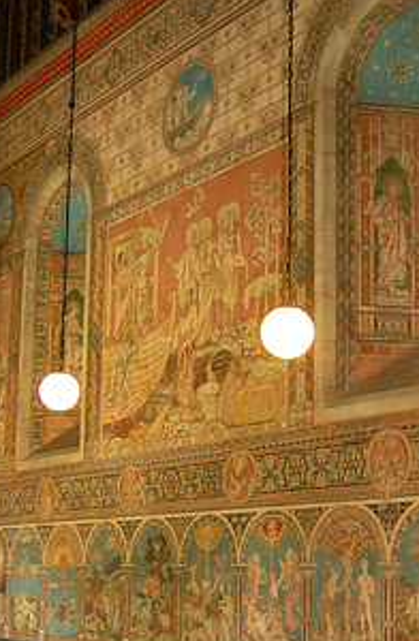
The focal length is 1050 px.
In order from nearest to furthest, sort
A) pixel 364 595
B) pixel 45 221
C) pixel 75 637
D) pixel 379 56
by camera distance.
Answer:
pixel 364 595
pixel 379 56
pixel 75 637
pixel 45 221

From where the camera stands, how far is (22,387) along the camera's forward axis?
14.7 m

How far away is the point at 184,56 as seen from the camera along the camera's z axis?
12017 millimetres

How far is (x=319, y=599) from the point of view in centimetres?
881

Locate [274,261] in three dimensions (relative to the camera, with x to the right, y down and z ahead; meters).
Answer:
(0.63, -0.55, 10.09)

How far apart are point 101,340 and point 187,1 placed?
3.98 meters

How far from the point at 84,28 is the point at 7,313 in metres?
4.08

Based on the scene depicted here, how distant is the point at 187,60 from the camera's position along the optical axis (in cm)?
1195

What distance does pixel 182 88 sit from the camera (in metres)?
11.9

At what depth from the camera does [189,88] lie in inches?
466

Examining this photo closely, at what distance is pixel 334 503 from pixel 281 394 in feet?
4.26

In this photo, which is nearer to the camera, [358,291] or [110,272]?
[358,291]

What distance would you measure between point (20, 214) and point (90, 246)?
2.39 meters

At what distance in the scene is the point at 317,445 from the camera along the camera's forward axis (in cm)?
912

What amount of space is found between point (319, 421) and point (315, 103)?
3.03 m

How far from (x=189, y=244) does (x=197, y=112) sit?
4.77 ft

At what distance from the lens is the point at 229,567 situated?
994 centimetres

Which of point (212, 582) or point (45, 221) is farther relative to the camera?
point (45, 221)

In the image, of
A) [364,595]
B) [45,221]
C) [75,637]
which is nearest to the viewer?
[364,595]

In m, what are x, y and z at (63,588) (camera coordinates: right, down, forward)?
(-1.79, 3.28, 12.70)

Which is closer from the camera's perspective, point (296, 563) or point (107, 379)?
point (296, 563)

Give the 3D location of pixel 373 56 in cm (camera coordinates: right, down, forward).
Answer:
(153, -245, 998)

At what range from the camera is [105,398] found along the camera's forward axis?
40.8ft
